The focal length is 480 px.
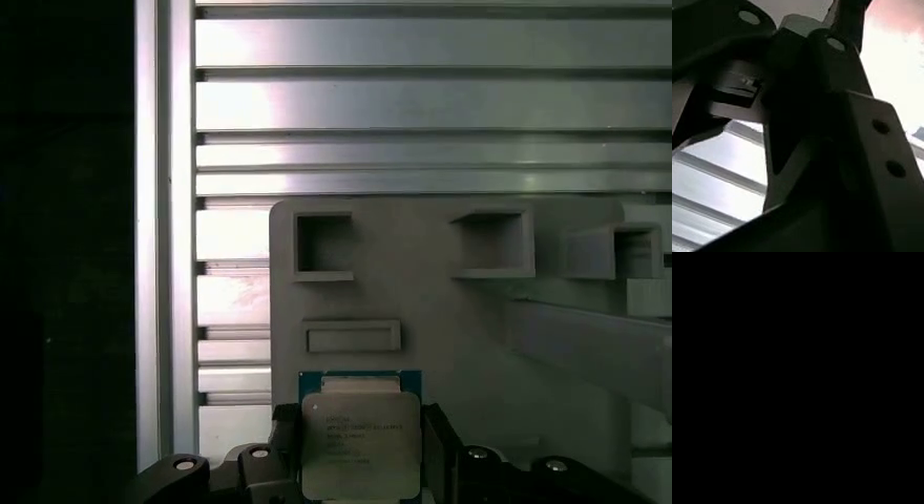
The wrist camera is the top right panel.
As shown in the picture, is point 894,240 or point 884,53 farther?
point 884,53

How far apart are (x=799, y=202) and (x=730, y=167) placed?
0.255 m

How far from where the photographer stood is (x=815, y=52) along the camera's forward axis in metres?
0.104

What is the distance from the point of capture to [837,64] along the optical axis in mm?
101

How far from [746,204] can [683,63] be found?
0.265 m

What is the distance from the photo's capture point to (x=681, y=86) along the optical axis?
9.4cm

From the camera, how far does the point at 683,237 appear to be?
0.380m

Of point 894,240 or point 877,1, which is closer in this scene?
point 894,240

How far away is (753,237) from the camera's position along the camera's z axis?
69 mm

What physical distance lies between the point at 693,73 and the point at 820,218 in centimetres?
3.9

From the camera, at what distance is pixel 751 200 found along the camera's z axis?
1.128 feet

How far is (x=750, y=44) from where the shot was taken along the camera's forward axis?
0.105 metres

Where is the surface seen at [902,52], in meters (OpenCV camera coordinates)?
(0.030, -0.021, 0.136)

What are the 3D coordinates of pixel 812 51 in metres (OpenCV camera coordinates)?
(0.003, -0.016, 0.105)

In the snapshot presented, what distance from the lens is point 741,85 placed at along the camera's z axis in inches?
4.24

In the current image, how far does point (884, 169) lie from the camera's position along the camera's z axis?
7.6cm

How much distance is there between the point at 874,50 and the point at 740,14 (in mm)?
45

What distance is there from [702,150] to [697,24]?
230 mm

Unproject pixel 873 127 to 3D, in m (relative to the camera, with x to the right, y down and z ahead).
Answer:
(0.013, 0.000, 0.084)

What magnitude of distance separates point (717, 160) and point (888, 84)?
0.203m
